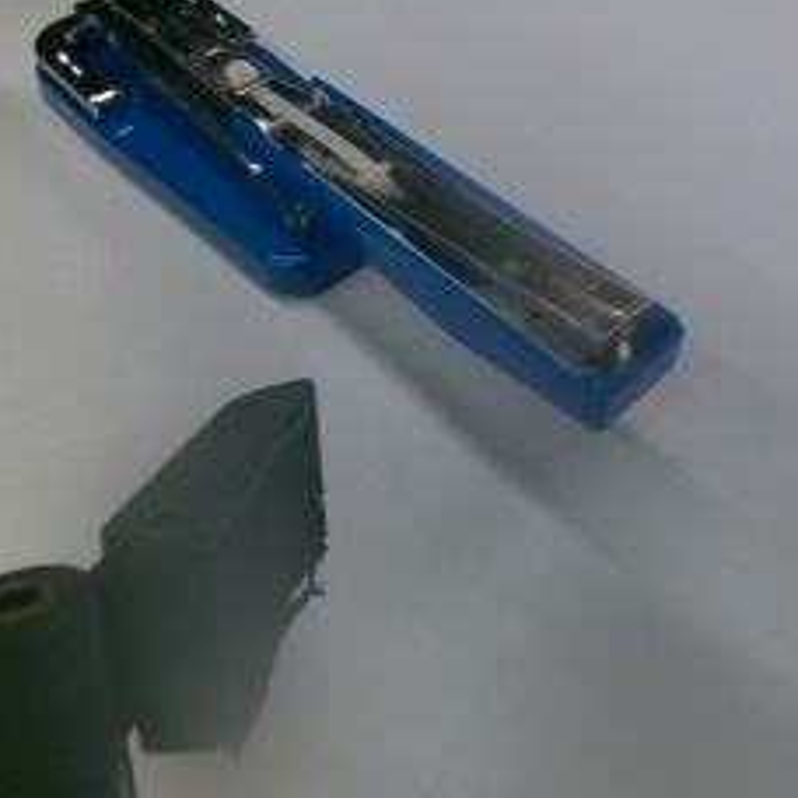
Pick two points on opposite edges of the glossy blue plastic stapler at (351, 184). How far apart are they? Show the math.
True span ≈ 4.6 cm
Edge pixels: (280, 291), (391, 126)
Span in the image = √((391 - 280)² + (291 - 126)²) = 199 px
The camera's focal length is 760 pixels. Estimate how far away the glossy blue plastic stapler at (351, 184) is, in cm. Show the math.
Depth = focal length × true span / span in the image = 760 × 4.6 / 199 = 17.6 cm
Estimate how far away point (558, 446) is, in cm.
16.2
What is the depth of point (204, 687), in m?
0.06
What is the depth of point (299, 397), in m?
0.09
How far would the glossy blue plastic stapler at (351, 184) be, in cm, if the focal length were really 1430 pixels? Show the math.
Depth = focal length × true span / span in the image = 1430 × 4.6 / 199 = 33.1 cm
